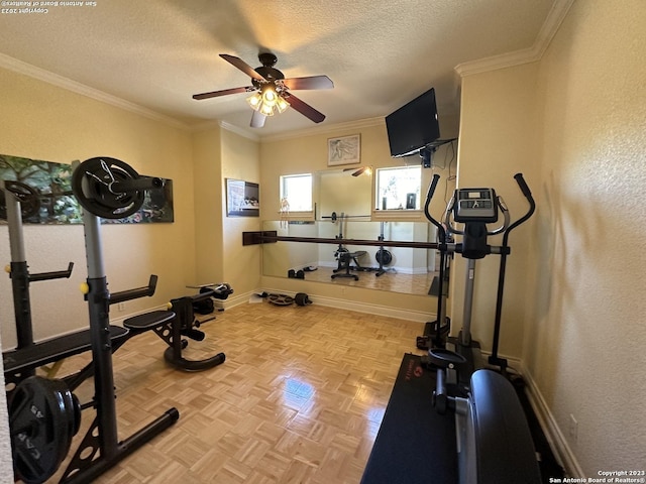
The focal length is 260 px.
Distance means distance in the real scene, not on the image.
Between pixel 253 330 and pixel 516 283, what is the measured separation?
9.00ft

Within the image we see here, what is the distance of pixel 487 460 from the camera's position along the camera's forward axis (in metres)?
0.78

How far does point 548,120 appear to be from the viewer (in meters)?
1.95

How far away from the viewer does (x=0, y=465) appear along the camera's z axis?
1.56 ft

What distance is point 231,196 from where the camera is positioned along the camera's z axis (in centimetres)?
392

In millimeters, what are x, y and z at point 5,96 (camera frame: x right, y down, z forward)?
(-2800, -1287, 2299)

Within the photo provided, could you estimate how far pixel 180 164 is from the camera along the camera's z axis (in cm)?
384

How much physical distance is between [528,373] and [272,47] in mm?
3360

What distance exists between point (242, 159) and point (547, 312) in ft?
13.3

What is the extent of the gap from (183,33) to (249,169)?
7.69 ft

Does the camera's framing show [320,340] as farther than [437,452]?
Yes

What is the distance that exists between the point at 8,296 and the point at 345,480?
126 inches

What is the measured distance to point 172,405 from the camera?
186cm

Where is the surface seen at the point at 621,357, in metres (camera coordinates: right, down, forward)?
(1.17, 0.46, 1.03)

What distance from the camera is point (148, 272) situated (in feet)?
11.5

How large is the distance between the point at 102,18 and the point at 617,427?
11.9ft

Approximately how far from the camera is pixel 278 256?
4.59 meters

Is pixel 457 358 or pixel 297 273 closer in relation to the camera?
pixel 457 358

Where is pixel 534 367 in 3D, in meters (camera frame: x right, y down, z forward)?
(1.61, 0.96, 1.99)

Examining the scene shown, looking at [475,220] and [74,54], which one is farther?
[74,54]

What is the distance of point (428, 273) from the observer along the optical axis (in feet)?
13.0

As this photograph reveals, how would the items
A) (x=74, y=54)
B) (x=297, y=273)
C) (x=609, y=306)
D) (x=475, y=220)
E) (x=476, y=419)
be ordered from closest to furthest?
1. (x=476, y=419)
2. (x=609, y=306)
3. (x=475, y=220)
4. (x=74, y=54)
5. (x=297, y=273)

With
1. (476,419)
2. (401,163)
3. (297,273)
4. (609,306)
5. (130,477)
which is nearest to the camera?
(476,419)
